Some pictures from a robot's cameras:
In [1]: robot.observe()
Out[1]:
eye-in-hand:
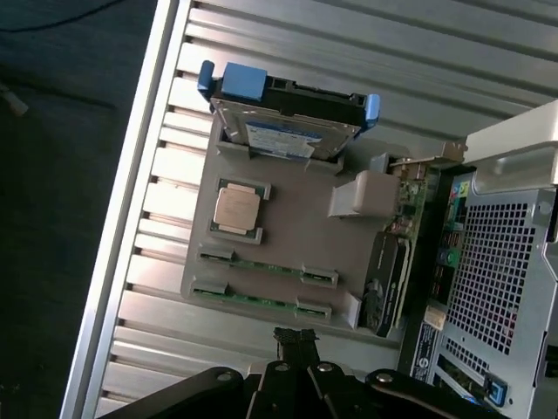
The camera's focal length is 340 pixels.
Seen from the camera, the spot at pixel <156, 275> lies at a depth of 37.3 centimeters.
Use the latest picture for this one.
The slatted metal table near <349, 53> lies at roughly 38.4 centimeters from the camera.
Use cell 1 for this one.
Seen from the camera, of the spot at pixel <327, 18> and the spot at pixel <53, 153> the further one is the spot at pixel <53, 153>.
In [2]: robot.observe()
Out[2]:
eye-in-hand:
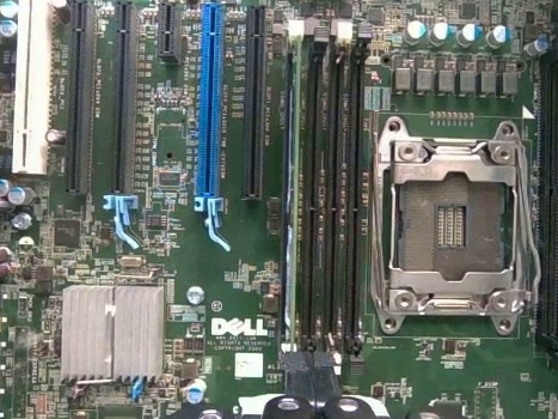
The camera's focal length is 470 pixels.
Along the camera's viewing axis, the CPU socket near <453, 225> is 22.8 centimeters out.
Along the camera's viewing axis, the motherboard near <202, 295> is 22.8 centimeters out.
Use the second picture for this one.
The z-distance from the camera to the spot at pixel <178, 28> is 22.3 centimeters.
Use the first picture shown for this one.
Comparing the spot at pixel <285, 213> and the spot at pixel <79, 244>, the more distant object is the spot at pixel <79, 244>.
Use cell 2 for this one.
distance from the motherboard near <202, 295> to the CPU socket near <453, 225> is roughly 12.6 centimeters
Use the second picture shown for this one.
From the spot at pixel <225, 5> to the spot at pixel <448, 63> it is 11.4 centimeters.
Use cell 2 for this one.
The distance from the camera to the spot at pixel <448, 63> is 22.9 centimeters.
